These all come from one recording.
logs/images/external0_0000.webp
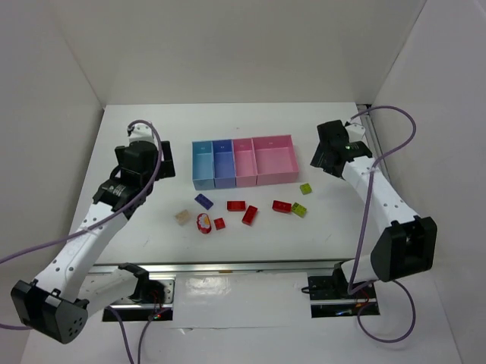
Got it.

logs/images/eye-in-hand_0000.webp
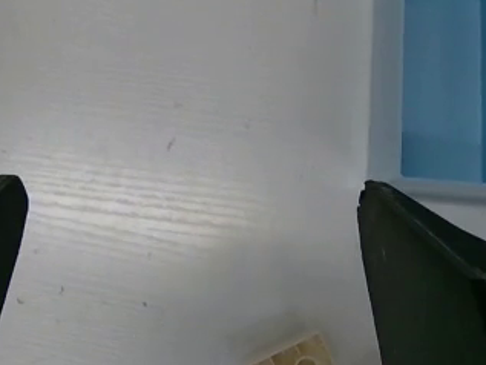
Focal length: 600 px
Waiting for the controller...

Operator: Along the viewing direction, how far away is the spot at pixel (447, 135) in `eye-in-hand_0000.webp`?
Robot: 38.1 centimetres
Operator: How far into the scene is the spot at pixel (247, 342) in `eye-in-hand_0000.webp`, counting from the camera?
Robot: 36.7 centimetres
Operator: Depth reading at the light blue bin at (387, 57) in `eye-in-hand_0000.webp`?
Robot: 35.1 centimetres
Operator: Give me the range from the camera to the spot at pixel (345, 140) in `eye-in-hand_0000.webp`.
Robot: 38.2 centimetres
